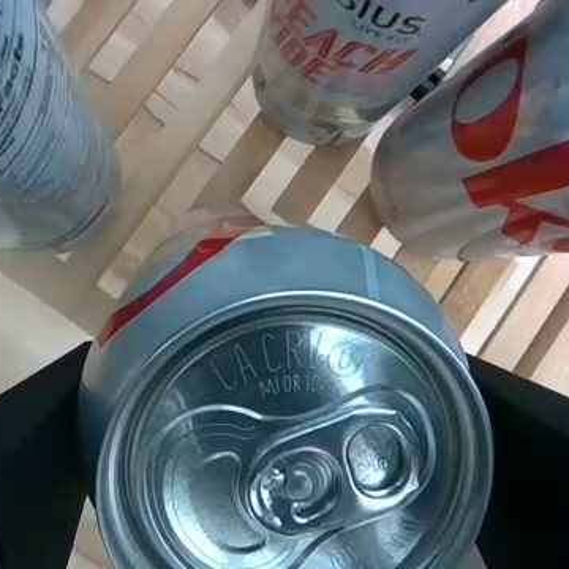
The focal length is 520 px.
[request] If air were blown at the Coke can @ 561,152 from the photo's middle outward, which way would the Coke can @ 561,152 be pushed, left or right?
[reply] right
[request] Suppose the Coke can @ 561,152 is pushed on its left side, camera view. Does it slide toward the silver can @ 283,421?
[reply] no
